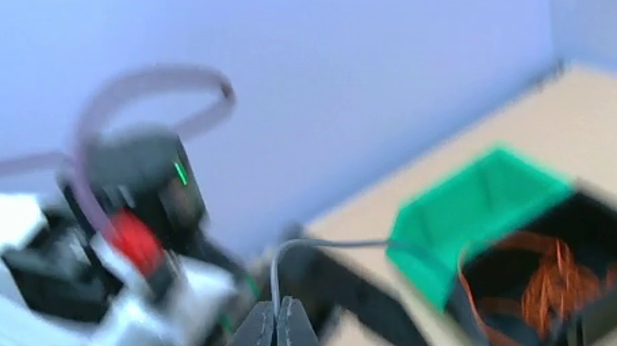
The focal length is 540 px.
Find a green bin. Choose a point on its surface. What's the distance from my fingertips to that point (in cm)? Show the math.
Where the fingertips would meet: pixel (280, 312), depth ≈ 14.9 cm
Green bin: pixel (502, 191), depth ≈ 62.1 cm
Forward = object depth - fingertip depth = 62.1 - 14.9 = 47.2 cm
Right of the fingertips ≈ 24.2 cm
Down from the fingertips ≈ -8.0 cm
Straight-line distance = √(forward² + right² + down²) = √(47.2² + 24.2² + (-8.0)²) = 53.6 cm
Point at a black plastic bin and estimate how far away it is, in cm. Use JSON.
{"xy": [601, 235], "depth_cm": 51.4}
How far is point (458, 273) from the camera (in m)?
0.52
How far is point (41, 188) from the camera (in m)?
0.68
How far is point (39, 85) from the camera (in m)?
0.62
